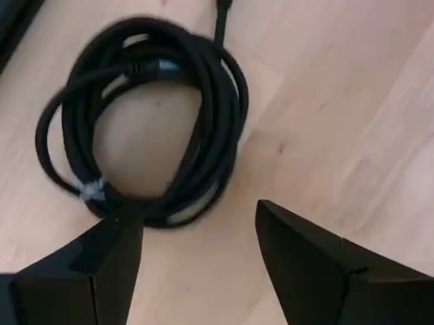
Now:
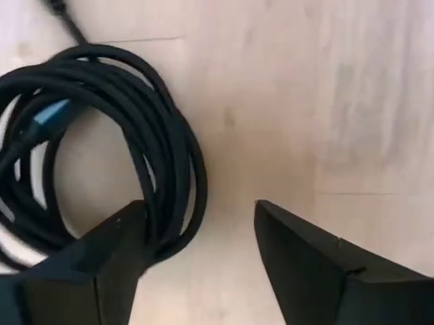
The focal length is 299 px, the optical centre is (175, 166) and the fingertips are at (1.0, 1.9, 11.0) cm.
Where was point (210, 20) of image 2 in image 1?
[307, 77]
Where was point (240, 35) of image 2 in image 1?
[320, 99]
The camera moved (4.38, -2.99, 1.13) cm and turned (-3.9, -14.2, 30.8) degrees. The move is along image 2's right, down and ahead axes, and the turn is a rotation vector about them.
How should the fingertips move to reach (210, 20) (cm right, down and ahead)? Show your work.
In image 1: (307, 77)
Lens distortion: small
Without the rotation = (307, 77) rotated by (3.9, 14.2, -30.8) degrees = (325, -45)
Disparity in x = 325 - 210 = 115 px
Pixels from centre = 325 - 175 = 150 px
Depth = (focal length · move right - pixels from centre · move ahead) / disparity = (299 · 4.38 - 150 · 1.13) / 115 = (1309.62 - 169.5) / 115 = 1140.12 / 115 = 9.9 cm
Right of the camera = (x - centre x) · depth / focal length = (210 - 175) · 9.9 / 299 = 1.2 cm
Down from the camera = (y - centre y) · depth / focal length = (20 - 166) · 9.9 / 299 = -4.8 cm
Offset = (right, down, depth) - fingertips = (1.2, -4.8, 9.9) - (1.0, 1.9, 11.0) = (0.2, -6.7, -1.1) cm
Would closing now pinch that exact spot? no
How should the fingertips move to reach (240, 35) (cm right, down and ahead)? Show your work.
In image 1: (320, 99)
Lens distortion: small
Without the rotation = (320, 99) rotated by (3.9, 14.2, -30.8) degrees = (353, -33)
Disparity in x = 353 - 240 = 113 px
Pixels from centre = 353 - 175 = 178 px
Depth = (focal length · move right - pixels from centre · move ahead) / disparity = (299 · 4.38 - 178 · 1.13) / 113 = (1309.62 - 201.14) / 113 = 1108.48 / 113 = 9.8 cm
Right of the camera = (x - centre x) · depth / focal length = (240 - 175) · 9.8 / 299 = 2.1 cm
Down from the camera = (y - centre y) · depth / focal length = (35 - 166) · 9.8 / 299 = -4.3 cm
Offset = (right, down, depth) - fingertips = (2.1, -4.3, 9.8) - (1.0, 1.9, 11.0) = (1.1, -6.2, -1.2) cm
Would closing now pinch that exact spot? no
